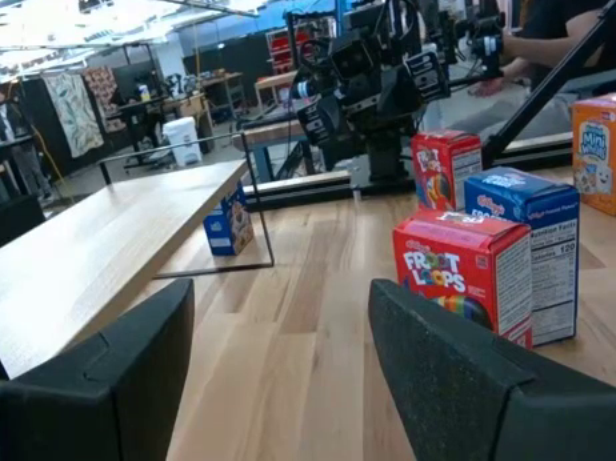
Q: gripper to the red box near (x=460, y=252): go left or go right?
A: right
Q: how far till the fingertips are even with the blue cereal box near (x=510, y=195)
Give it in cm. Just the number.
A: 19.5
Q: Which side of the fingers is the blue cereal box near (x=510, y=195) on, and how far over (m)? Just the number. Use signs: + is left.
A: -0.173
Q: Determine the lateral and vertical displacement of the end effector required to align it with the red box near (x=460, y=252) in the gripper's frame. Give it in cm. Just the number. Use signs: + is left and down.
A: [-11.8, 5.0]
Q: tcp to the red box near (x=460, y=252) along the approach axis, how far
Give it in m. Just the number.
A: 0.144
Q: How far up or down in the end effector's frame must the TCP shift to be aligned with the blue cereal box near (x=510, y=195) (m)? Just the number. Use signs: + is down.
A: 0.028
